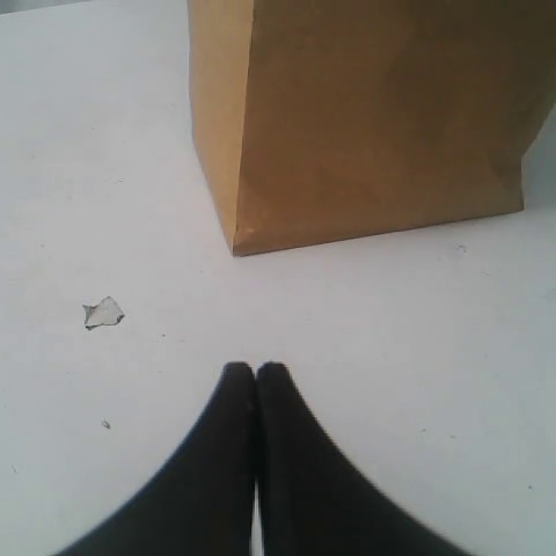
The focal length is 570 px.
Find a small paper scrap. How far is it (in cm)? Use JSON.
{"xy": [105, 313], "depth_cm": 30.7}
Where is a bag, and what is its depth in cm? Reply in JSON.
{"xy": [350, 118], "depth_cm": 29.8}
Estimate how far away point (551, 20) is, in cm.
28.7
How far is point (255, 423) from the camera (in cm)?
9.1
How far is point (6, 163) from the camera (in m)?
0.410
